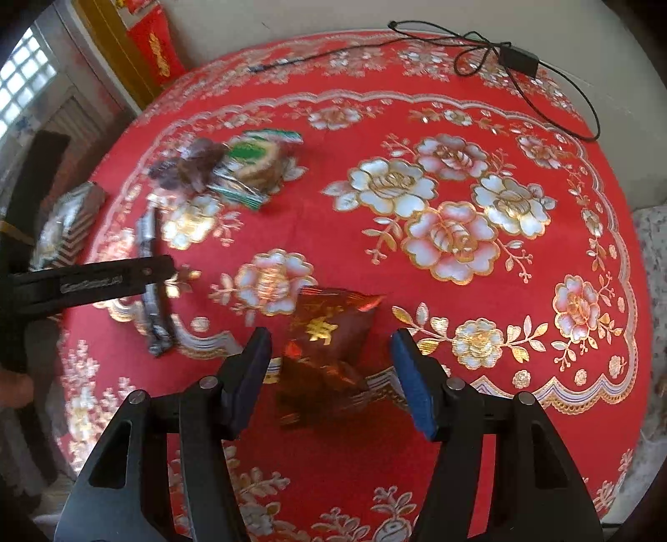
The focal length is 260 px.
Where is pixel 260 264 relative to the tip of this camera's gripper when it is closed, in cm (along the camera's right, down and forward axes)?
(-4.6, -4.2, 3.1)

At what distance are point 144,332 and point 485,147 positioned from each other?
1.025 feet

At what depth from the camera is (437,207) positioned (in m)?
0.153

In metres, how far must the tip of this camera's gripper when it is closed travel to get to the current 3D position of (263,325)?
0.044

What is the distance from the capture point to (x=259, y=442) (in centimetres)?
11.8

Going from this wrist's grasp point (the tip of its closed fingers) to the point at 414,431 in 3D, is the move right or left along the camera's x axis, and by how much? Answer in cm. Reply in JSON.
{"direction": "right", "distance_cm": 4.2}

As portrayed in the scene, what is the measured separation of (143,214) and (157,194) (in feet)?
0.089

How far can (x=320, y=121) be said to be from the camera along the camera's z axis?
0.209 m

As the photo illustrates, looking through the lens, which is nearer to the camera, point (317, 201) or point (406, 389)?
point (406, 389)

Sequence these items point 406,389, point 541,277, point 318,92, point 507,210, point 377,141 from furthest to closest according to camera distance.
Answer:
1. point 318,92
2. point 377,141
3. point 507,210
4. point 541,277
5. point 406,389

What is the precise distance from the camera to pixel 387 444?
0.352ft

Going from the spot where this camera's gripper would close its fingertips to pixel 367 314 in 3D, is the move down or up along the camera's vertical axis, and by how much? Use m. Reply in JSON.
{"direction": "up", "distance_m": 0.018}

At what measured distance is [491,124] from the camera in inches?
6.94

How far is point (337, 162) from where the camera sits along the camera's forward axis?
183 mm

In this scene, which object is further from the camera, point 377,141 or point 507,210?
point 377,141

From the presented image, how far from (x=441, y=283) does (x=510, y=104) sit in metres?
0.241

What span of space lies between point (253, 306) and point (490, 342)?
139 millimetres

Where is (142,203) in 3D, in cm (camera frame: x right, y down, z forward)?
(-20.8, -7.7, 22.0)

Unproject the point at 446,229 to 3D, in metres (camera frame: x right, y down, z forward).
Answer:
(0.072, -0.027, 0.146)

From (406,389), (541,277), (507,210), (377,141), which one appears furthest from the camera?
(377,141)

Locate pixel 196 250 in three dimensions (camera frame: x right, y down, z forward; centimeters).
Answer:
(-10.2, -1.7, 17.6)

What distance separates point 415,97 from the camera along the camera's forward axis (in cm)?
20.5

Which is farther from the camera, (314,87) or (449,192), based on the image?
(314,87)

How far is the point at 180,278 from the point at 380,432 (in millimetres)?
169

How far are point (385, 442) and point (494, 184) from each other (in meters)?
0.182

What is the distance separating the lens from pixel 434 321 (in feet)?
0.419

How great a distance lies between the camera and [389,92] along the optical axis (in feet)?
0.705
